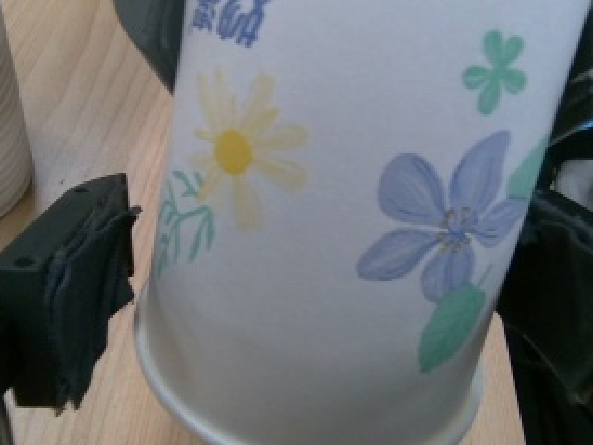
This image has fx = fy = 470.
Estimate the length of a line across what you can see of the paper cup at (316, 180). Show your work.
Real size ≈ 5.2 cm
Endpoints: (170, 158), (525, 213)
Size in the image = √((525 - 170)² + (213 - 158)²) = 359 px
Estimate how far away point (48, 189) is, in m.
0.206
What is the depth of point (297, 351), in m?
0.077
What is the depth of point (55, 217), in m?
0.080
